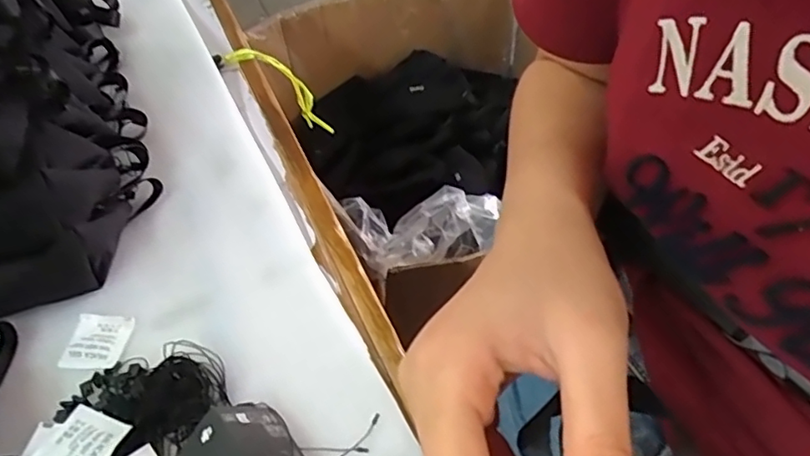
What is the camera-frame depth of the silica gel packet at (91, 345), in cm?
40.4
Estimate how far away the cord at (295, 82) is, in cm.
66.3
